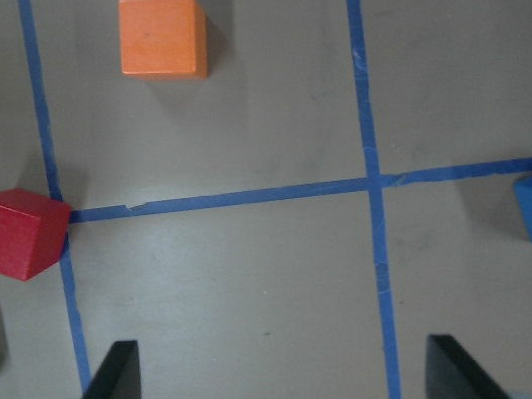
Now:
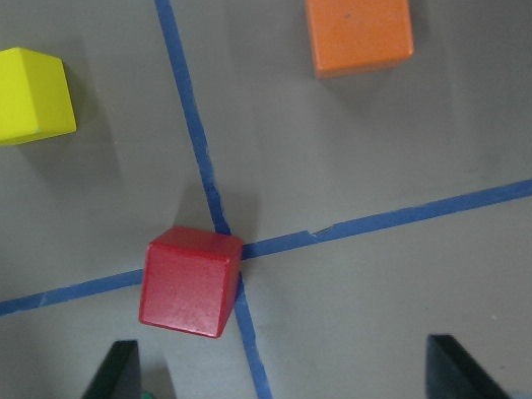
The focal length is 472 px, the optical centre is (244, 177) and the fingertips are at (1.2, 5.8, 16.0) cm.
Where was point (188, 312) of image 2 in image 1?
[4, 258]
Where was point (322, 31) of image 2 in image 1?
[127, 44]
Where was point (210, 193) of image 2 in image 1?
[48, 164]
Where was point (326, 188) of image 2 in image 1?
[143, 172]
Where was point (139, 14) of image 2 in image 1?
[3, 5]
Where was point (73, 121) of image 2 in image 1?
out of view
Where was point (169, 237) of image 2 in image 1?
[0, 195]
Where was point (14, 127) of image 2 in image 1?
out of view
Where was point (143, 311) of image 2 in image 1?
out of view
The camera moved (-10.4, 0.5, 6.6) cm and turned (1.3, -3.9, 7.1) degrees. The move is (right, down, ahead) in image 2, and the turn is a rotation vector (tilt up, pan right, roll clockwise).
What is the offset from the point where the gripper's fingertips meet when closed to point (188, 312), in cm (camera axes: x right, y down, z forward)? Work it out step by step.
Match in image 1: (4, 258)
Lens distortion: small
Without the rotation = (4, 258) rotated by (-1.3, 3.9, -7.1) degrees = (54, 293)
Parallax in x = 54 - 188 = -134 px
Pixels from centre = 54 - 244 = -190 px
Depth = (focal length × move right - pixels from centre × move ahead) / parallax = (472 × (-10.4) - (-190) × 6.6) / (-134) = (-4908.8 - (-1254)) / (-134) = -3654.8 / (-134) = 27.3 cm
Right of the camera = (x - centre x) × depth / focal length = (188 - 244) × 27.3 / 472 = -3.2 cm
Down from the camera = (y - centre y) × depth / focal length = (312 - 177) × 27.3 / 472 = 7.8 cm
From the fingertips = (right, down, depth) - fingertips = (-3.2, 7.8, 27.3) - (1.2, 5.8, 16.0) = (-4.4, 2.0, 11.3) cm
Is that point where the fingertips would close? no
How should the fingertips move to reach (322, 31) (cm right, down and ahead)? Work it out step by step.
Match in image 1: (127, 44)
Lens distortion: small
Without the rotation = (127, 44) rotated by (-1.3, 3.9, -7.1) degrees = (147, 71)
Parallax in x = 147 - 322 = -175 px
Pixels from centre = 147 - 244 = -97 px
Depth = (focal length × move right - pixels from centre × move ahead) / parallax = (472 × (-10.4) - (-97) × 6.6) / (-175) = (-4908.8 - (-640.2)) / (-175) = -4268.6 / (-175) = 24.4 cm
Right of the camera = (x - centre x) × depth / focal length = (322 - 244) × 24.4 / 472 = 4.0 cm
Down from the camera = (y - centre y) × depth / focal length = (31 - 177) × 24.4 / 472 = -7.5 cm
From the fingertips = (right, down, depth) - fingertips = (4.0, -7.5, 24.4) - (1.2, 5.8, 16.0) = (2.8, -13.3, 8.4) cm
Is that point where the fingertips would close? no
